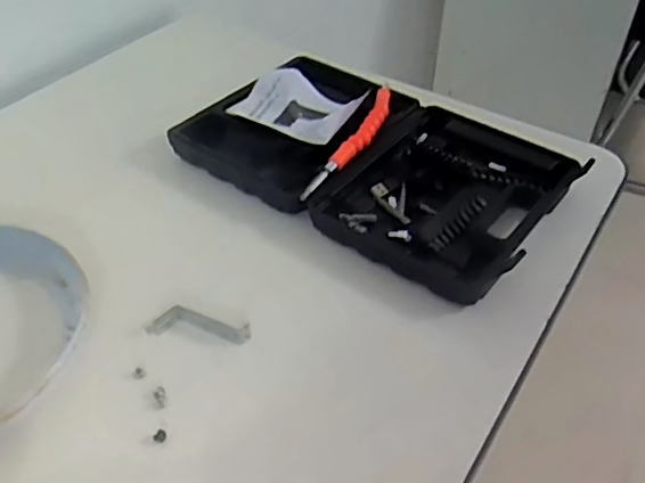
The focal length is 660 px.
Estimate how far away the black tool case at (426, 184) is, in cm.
61.3
